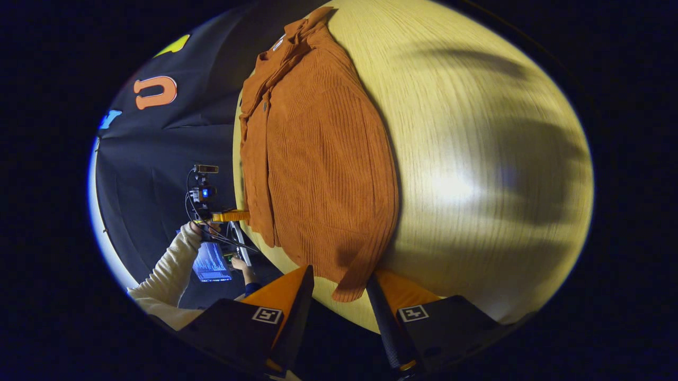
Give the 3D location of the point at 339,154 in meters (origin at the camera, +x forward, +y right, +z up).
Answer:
(0.139, -0.001, 0.039)

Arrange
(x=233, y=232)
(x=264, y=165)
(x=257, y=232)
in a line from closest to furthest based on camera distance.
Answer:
(x=264, y=165) → (x=257, y=232) → (x=233, y=232)

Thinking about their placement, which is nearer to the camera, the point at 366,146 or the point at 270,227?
the point at 366,146

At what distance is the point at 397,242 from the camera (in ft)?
0.385

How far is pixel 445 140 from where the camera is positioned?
0.085 m

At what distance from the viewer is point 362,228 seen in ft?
0.422

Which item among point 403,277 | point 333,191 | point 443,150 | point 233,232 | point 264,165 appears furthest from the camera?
point 233,232

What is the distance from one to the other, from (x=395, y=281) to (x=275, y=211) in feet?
0.678

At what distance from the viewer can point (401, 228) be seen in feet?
0.376

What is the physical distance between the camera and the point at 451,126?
0.261 feet

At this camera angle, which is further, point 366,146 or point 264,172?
point 264,172

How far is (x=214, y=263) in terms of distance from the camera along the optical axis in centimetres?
96.8

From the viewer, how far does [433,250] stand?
0.097 m

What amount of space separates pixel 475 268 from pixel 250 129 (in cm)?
47.7

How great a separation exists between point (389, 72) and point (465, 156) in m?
0.096

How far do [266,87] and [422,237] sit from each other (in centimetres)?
35.4

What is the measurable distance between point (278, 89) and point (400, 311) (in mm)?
342

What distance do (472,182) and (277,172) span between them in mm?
225

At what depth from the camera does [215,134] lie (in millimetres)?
798

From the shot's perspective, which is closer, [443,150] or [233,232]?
[443,150]

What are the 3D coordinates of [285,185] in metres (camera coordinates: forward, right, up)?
(0.215, -0.071, 0.014)

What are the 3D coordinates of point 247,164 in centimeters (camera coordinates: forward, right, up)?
(37.9, -23.5, 8.6)

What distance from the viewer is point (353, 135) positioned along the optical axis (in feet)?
0.418
